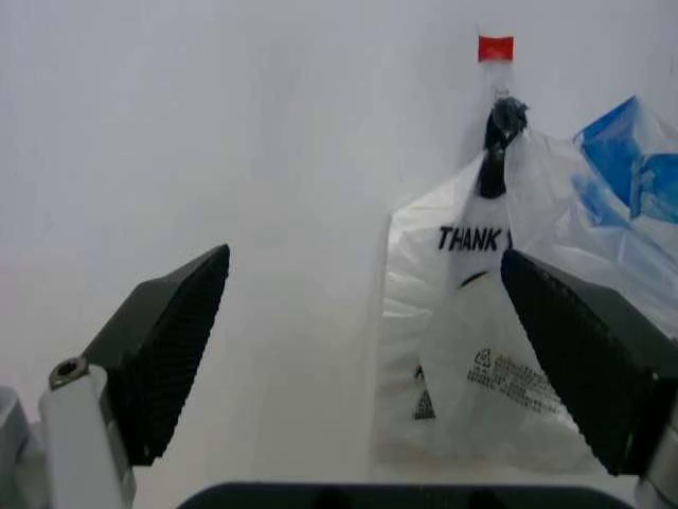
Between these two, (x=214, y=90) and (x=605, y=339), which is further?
(x=214, y=90)

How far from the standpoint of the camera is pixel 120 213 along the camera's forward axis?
46.6 cm

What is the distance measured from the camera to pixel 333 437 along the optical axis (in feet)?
1.78

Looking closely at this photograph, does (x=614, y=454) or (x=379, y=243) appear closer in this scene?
(x=614, y=454)

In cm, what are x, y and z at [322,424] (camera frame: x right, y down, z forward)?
(-2.3, 19.6, 53.7)

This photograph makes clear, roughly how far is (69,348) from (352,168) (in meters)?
0.45

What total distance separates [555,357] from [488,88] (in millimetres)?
459

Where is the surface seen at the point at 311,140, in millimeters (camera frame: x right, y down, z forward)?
(-35, -119, 472)

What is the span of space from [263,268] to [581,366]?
1.441ft

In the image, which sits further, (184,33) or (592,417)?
(184,33)

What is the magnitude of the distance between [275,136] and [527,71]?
0.36m

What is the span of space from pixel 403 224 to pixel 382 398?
0.637 feet

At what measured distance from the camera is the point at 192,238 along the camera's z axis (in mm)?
478

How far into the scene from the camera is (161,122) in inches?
17.83

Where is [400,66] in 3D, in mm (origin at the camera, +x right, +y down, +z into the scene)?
(87, -194, 468)

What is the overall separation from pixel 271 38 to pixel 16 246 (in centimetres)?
40.4

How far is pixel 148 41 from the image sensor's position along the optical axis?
43.7 cm

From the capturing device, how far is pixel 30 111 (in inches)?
17.27

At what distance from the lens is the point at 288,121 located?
18.35 inches

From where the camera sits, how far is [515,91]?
0.48m

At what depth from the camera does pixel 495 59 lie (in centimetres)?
47.7
